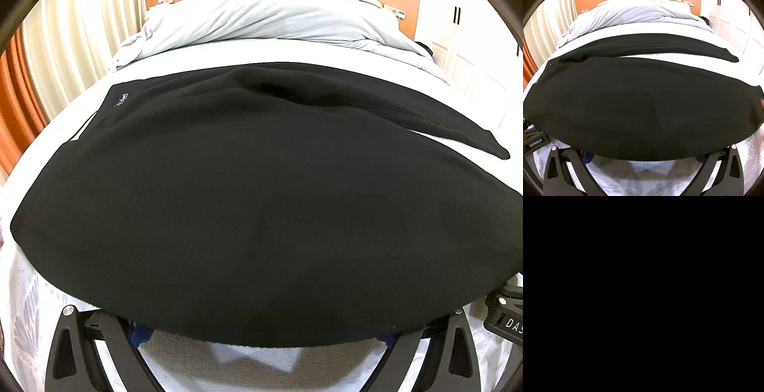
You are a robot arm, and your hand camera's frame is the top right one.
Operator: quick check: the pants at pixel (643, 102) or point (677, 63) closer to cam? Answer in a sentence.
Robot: Of the pants at pixel (643, 102) and point (677, 63), nearest the camera position is the pants at pixel (643, 102).
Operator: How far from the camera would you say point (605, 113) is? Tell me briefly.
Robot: The estimated depth of point (605, 113) from the camera is 10.7cm.
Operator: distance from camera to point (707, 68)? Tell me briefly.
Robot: Point (707, 68) lies at roughly 17.3cm from the camera.
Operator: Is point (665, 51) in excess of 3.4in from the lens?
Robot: Yep.
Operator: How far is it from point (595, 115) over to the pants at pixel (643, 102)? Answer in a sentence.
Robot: The distance of point (595, 115) from the pants at pixel (643, 102) is about 6.5cm.
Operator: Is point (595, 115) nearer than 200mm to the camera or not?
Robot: Yep.
